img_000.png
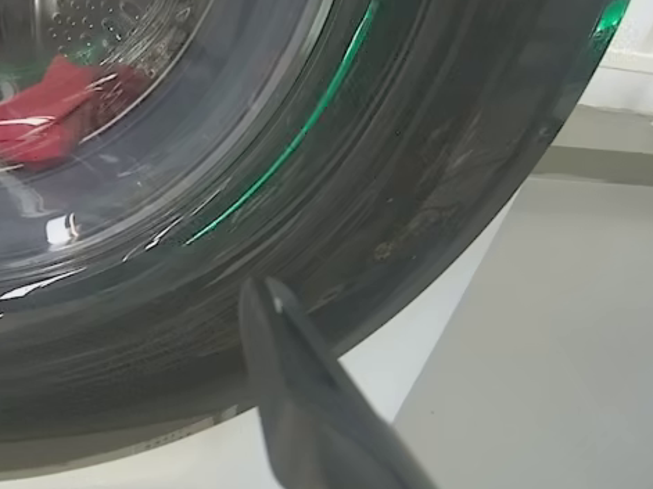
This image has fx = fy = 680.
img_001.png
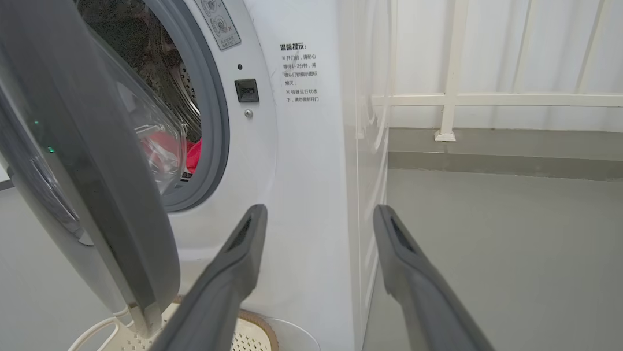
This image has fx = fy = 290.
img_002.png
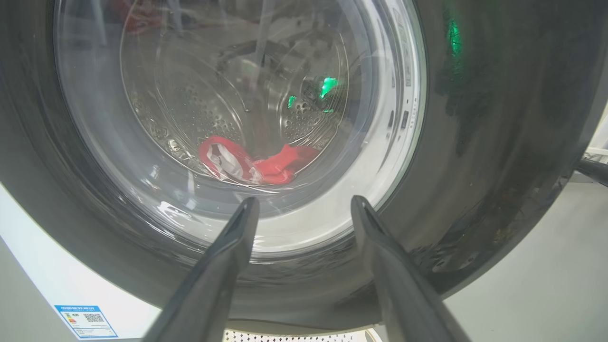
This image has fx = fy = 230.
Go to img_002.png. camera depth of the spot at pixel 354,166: 330 mm
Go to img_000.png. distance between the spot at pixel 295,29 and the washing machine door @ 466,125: 78 mm
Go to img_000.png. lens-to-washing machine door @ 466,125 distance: 292 mm
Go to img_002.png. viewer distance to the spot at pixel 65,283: 330 mm
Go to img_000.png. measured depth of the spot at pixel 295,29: 294 mm
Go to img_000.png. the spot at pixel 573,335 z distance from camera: 1112 mm
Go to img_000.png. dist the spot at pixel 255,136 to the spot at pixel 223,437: 211 mm
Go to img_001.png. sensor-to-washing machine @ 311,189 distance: 294 mm
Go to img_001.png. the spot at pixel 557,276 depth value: 606 mm
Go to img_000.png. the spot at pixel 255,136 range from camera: 304 mm
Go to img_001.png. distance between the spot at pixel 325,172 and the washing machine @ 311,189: 27 mm
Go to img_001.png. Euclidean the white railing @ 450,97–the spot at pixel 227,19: 1074 mm
